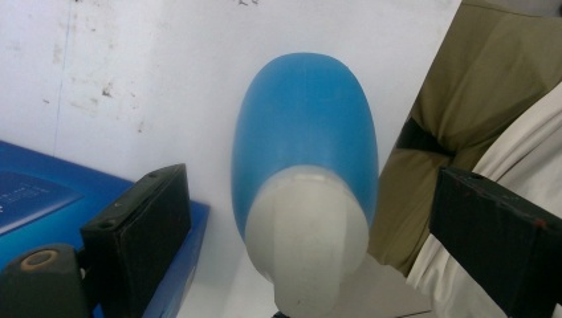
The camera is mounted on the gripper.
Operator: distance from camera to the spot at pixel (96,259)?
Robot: Close to 0.062 metres.
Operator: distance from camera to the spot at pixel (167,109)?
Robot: Close to 0.264 metres.
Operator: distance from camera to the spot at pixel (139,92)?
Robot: Close to 0.261 metres.
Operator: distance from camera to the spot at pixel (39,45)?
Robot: Close to 0.253 metres.
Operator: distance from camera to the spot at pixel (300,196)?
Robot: Close to 0.074 metres.
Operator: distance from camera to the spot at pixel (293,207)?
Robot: Close to 0.073 metres.
